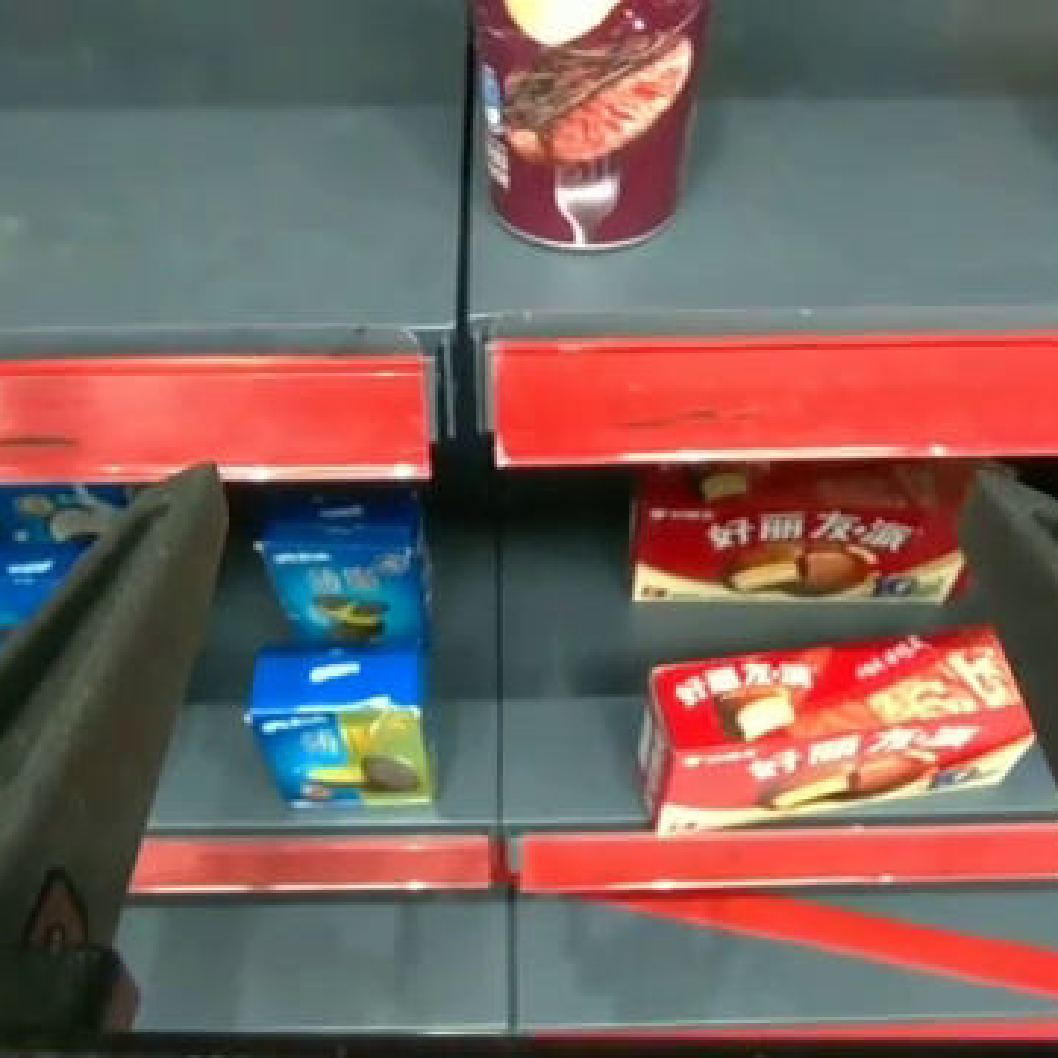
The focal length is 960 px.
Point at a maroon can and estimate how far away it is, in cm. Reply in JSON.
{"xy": [589, 119], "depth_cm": 28.0}
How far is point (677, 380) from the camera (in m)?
0.292
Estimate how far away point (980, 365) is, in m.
0.290
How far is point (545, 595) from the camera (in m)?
0.702
